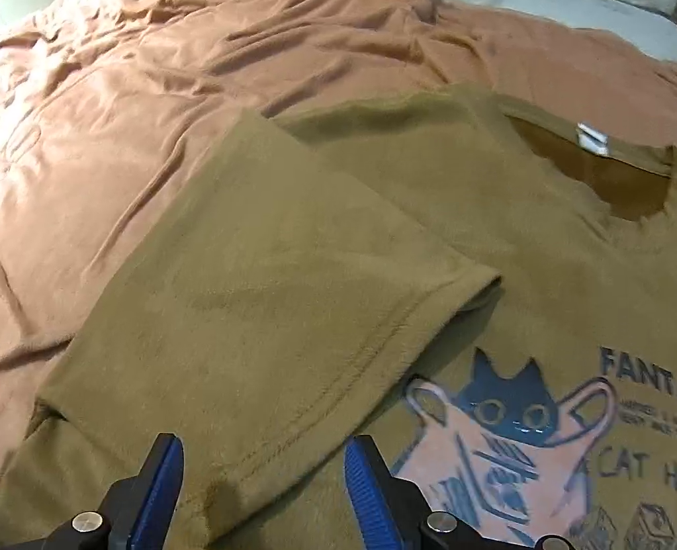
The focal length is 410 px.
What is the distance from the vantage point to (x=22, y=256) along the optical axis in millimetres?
286

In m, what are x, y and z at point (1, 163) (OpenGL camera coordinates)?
(-0.374, 0.148, -0.358)

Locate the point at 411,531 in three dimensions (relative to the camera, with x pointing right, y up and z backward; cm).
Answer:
(1.7, -5.2, -7.5)

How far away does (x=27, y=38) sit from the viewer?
522 mm

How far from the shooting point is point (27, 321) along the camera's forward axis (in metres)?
0.241

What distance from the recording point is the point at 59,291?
10.23 inches

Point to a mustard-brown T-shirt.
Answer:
(501, 266)

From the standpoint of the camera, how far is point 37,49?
0.520 m

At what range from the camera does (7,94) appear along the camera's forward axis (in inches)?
16.43

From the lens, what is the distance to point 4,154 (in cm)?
36.6

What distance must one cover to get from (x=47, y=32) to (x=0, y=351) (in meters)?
0.691

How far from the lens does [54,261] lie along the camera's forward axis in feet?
0.922
